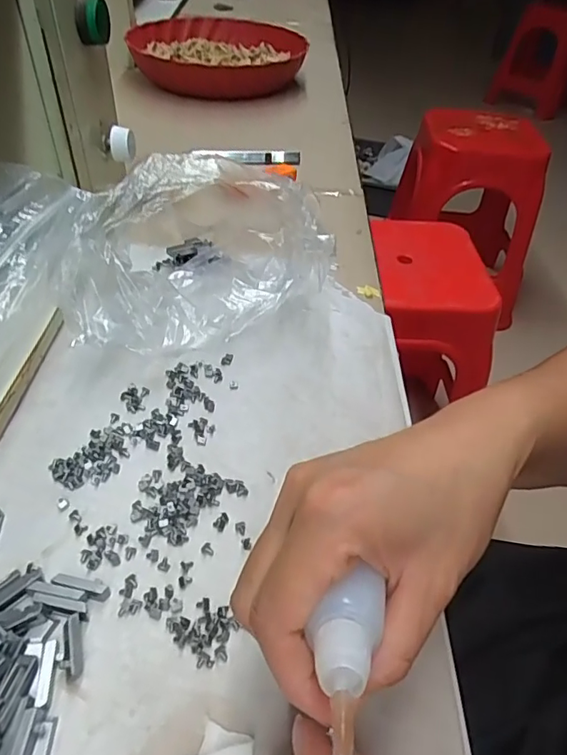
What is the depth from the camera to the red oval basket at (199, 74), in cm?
69.5
